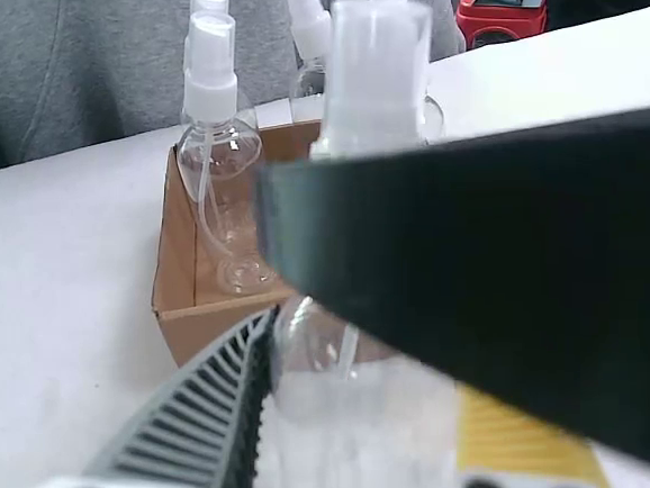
| further back: pixel (x=637, y=39) or pixel (x=62, y=379) | pixel (x=637, y=39) |
| distance from pixel (x=62, y=379) to pixel (x=223, y=442) | 24 centimetres |
| camera depth of pixel (x=223, y=442) | 9 centimetres |
| depth at pixel (x=590, y=108) | 40 centimetres |
| camera range to pixel (x=244, y=346) | 11 centimetres |
